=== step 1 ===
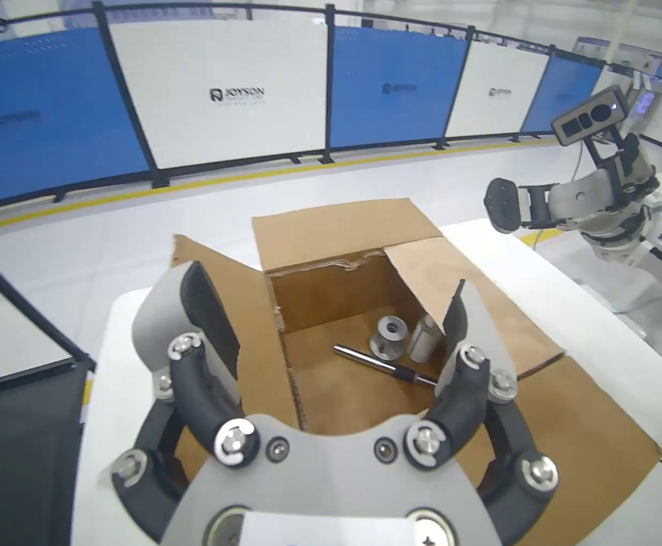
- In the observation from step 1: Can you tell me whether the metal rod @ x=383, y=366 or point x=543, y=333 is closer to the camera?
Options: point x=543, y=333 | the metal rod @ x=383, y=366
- point x=543, y=333
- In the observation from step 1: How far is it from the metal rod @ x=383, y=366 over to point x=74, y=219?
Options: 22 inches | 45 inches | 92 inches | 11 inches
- 92 inches
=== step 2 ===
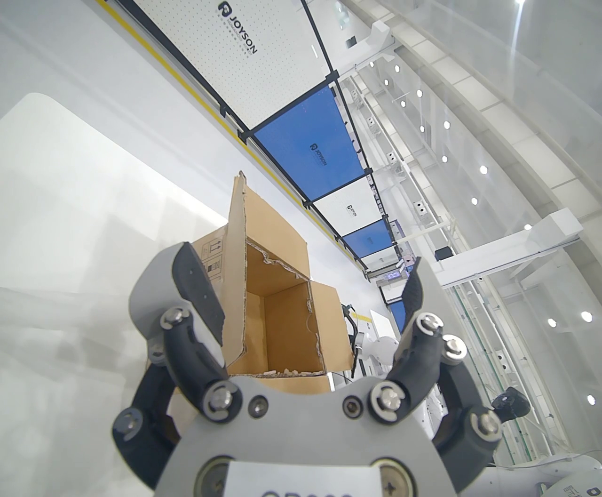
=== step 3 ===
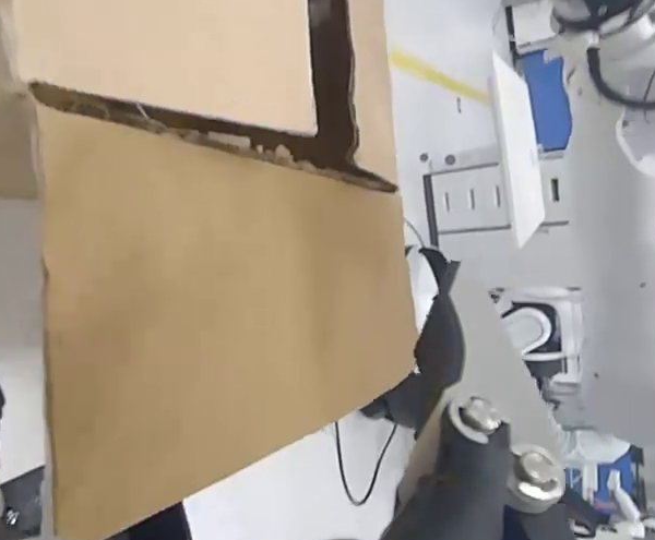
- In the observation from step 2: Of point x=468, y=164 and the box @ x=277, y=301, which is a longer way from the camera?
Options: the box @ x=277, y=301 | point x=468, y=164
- point x=468, y=164
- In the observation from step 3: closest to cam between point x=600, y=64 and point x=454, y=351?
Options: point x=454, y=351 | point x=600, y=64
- point x=454, y=351
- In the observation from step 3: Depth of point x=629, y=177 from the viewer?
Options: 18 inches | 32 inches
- 18 inches
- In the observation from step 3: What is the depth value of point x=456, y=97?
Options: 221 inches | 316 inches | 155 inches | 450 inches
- 155 inches
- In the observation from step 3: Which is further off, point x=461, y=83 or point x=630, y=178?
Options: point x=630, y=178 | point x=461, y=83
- point x=461, y=83
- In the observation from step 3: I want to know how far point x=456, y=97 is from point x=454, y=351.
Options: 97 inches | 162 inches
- 162 inches
